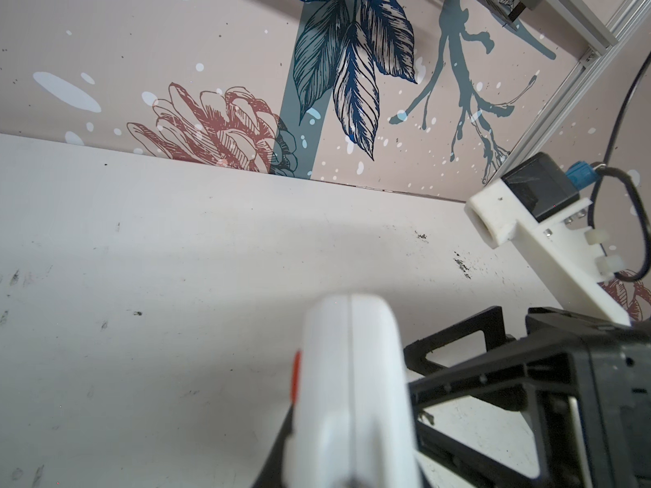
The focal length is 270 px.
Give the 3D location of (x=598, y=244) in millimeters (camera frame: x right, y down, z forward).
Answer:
(146, 0, 139)

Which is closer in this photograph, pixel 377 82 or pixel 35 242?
pixel 35 242

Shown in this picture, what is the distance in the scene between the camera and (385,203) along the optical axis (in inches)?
23.06

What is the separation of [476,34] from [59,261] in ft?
2.288

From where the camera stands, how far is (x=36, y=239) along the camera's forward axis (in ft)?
0.897

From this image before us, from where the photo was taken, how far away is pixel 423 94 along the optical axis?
548mm

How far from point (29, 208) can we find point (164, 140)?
20.1 cm

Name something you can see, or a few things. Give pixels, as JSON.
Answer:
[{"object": "remote control", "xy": [352, 380]}]

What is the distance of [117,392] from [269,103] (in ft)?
1.363

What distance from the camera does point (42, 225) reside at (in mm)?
286

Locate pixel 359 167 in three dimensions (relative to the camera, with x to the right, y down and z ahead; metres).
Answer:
(0.077, -0.160, 0.609)

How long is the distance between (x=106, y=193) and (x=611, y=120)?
0.935m

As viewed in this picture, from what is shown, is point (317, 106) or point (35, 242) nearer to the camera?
point (35, 242)

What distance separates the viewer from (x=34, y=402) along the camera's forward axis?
19.6 centimetres

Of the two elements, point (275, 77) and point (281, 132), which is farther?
point (281, 132)

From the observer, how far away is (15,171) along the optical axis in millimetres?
319

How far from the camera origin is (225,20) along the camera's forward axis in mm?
379

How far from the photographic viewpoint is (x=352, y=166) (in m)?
0.601
